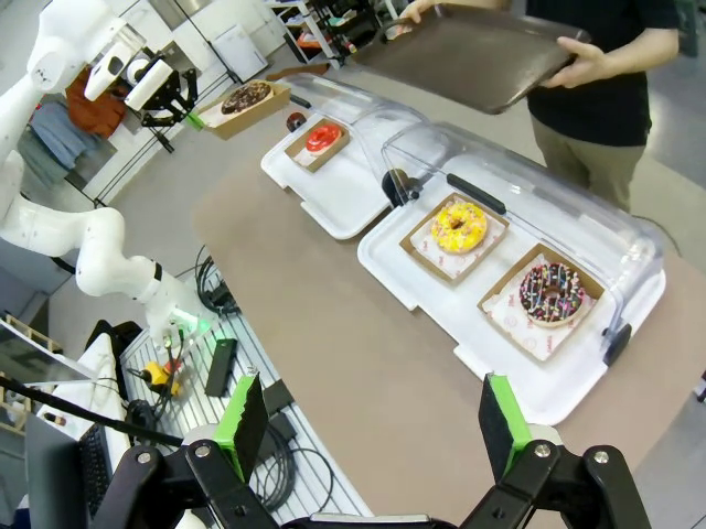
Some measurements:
Query: Between the point at (100, 368) and the point at (40, 180), how far is it?
A) 10.4 ft B) 19.5 ft
Result: A
Query: Is the point at (335, 94) set back farther from the camera than the point at (630, 459)?
A) No B) Yes
Result: B
Query: depth from camera for the point at (9, 317)
A) 8.9 ft B) 14.6 ft C) 23.8 ft D) 5.5 ft
Result: A
Query: Camera distance of the point at (71, 153)?
A) 5.3 ft B) 9.8 ft
Result: B
Query: In this picture, how far from the camera is the point at (40, 180)?
A) 6.0 ft B) 2.3 ft C) 3.7 ft D) 9.7 ft
Result: D
Query: Pick the nearer of the point at (100, 368) and the point at (656, 190).
A) the point at (656, 190) B) the point at (100, 368)
Result: B
Query: How much is the distance from the point at (335, 94) to the point at (630, 459)?
A) 11.7 ft B) 5.6 ft C) 2.7 ft D) 24.6 ft
Result: C
Query: Measure how far the point at (656, 190) and the point at (71, 153) are from each other.
A) 31.5 ft B) 14.3 ft
Result: B
